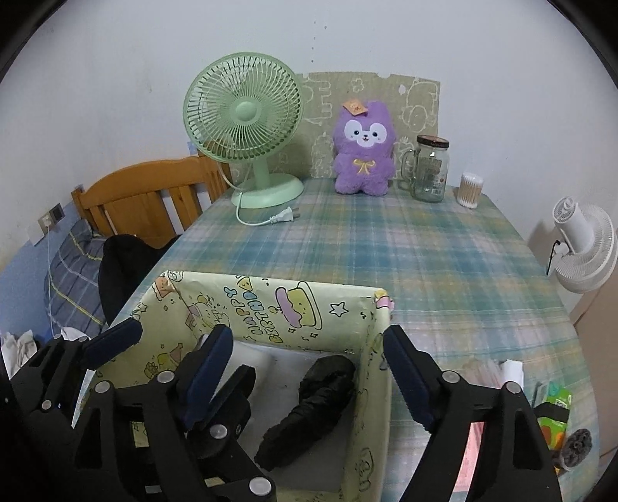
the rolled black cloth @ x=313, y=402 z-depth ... 0.136 m
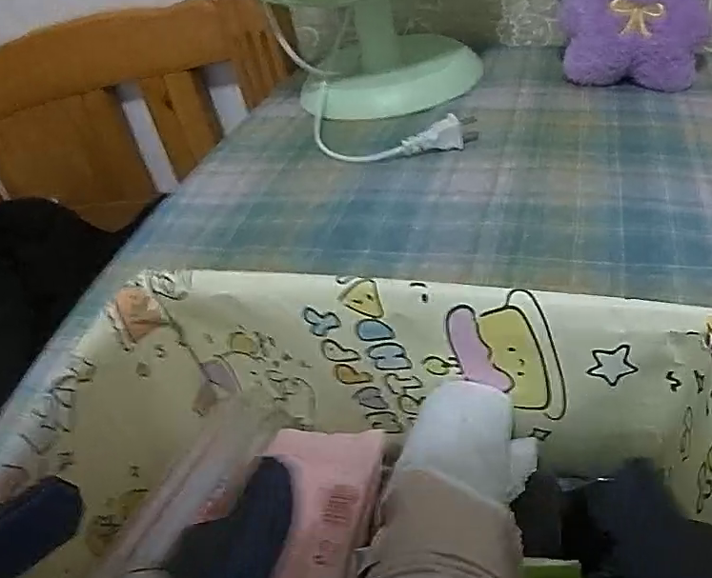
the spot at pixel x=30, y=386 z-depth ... 0.325 m
